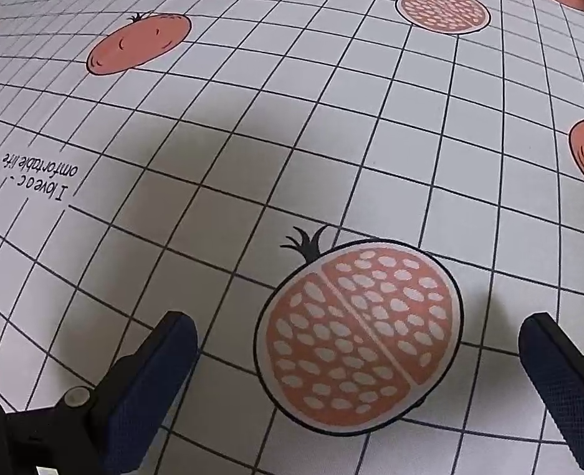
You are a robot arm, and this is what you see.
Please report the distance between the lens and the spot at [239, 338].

0.123 metres

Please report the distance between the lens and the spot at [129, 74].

0.194 metres

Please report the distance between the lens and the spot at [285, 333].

0.123 metres

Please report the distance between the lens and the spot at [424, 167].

0.149 metres

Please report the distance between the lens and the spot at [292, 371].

0.117 metres

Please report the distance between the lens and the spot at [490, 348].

0.113 metres

